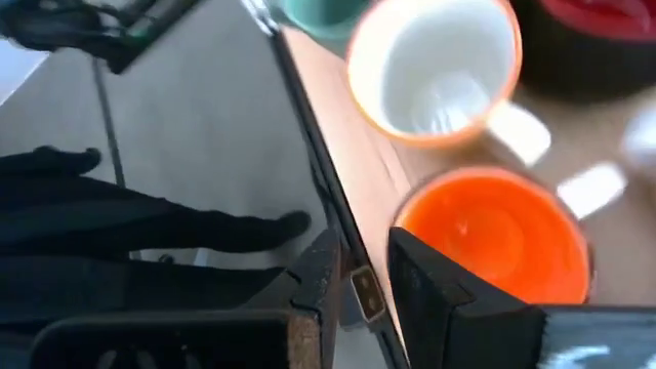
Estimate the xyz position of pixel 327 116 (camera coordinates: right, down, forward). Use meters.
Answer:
(-0.008, -0.075, 0.357)

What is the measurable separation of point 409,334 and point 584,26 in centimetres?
14.5

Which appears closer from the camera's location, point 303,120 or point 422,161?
point 422,161

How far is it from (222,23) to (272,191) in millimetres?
840

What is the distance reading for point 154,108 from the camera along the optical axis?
1.686 m

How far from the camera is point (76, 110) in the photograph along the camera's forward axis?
200.3 centimetres

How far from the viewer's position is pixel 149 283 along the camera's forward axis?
0.624 meters

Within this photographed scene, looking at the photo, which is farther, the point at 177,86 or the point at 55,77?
the point at 55,77

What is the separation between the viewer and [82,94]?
198.8 centimetres

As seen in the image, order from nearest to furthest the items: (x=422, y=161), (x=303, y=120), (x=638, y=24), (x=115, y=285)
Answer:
(x=638, y=24) → (x=422, y=161) → (x=303, y=120) → (x=115, y=285)

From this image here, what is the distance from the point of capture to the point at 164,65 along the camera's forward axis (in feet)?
5.495

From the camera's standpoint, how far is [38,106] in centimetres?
220.5

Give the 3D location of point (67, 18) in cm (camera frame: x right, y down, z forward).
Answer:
(-34.8, -21.7, 42.8)

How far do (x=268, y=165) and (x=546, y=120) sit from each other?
1164 millimetres

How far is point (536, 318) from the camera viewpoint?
0.040 meters

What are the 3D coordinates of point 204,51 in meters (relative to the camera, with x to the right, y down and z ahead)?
(-0.613, -0.631, 1.557)

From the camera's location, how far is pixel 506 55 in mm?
154

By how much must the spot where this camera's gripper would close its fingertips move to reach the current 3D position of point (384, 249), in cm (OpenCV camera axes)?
(3.8, 4.3, 21.2)

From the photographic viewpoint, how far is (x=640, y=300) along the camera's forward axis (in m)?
0.234

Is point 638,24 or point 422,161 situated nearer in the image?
point 638,24

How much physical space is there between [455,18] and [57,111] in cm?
268.0

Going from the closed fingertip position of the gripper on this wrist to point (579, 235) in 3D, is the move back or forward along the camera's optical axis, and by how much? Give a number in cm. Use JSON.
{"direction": "forward", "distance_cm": 2.9}

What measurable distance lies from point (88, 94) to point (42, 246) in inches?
71.35

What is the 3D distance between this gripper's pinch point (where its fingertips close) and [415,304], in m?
0.033

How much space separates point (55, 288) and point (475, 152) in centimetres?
63.3

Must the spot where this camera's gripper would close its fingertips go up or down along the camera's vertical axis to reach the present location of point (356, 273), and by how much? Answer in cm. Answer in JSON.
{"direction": "down", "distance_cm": 5.8}

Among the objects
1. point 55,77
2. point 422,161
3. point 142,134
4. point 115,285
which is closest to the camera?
point 422,161
